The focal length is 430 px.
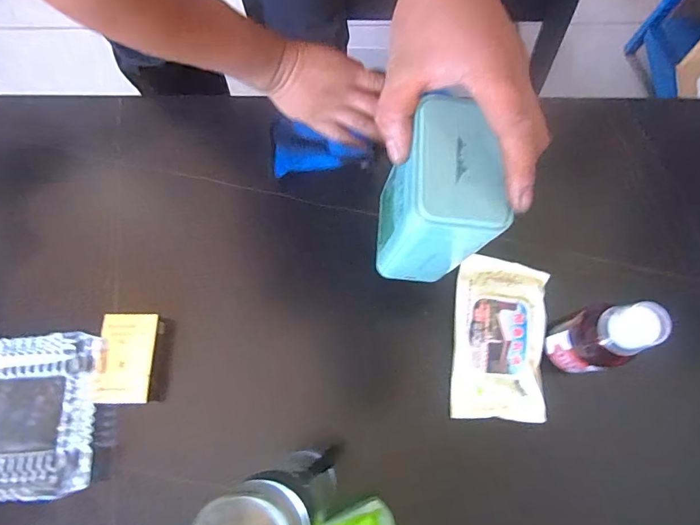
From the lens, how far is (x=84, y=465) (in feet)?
1.404

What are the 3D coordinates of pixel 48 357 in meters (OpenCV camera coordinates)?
(-0.311, 0.099, 0.463)

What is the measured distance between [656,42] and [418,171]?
3.683 ft

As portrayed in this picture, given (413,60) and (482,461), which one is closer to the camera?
(413,60)

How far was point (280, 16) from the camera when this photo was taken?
0.579 m

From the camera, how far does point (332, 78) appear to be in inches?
19.07

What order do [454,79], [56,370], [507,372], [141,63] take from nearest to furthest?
[454,79]
[507,372]
[56,370]
[141,63]

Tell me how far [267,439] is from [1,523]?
0.356 meters

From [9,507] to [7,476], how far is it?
0.063 meters

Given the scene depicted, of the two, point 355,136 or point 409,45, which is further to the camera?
point 355,136

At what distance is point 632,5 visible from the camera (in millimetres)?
1226

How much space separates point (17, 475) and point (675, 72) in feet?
4.411

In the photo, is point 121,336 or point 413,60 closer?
point 413,60

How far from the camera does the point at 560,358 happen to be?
0.398 m

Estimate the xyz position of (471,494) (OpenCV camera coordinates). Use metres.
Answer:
(0.191, 0.359, 0.644)

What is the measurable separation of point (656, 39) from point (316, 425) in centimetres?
117.3

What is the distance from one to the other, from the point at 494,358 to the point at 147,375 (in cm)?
34.8

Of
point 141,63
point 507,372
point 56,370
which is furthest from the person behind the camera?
point 141,63

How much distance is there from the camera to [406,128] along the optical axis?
265mm

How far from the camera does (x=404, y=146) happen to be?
0.269m

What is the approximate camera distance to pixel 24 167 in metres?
0.642

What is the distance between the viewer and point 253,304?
31.29 inches

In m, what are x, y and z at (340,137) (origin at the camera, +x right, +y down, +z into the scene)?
(-0.008, -0.147, 0.503)
